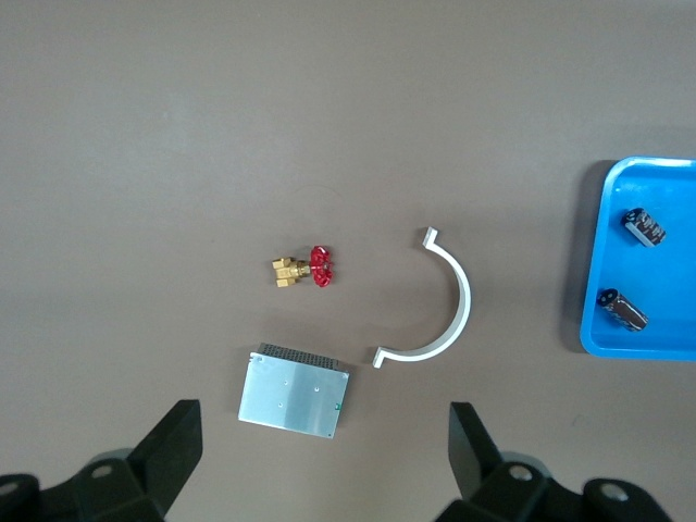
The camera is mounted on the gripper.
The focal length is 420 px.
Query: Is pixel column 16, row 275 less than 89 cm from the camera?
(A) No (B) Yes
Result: (B) Yes
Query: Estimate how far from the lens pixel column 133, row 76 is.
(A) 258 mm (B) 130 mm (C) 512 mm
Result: (C) 512 mm
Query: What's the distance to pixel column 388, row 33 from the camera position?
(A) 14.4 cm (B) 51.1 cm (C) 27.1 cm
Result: (B) 51.1 cm
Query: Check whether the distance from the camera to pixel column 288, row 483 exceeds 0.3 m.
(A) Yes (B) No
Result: (A) Yes
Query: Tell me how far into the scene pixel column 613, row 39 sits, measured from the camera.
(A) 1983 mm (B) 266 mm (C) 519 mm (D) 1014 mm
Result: (C) 519 mm
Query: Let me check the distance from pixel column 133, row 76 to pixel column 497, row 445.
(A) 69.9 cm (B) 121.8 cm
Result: (A) 69.9 cm
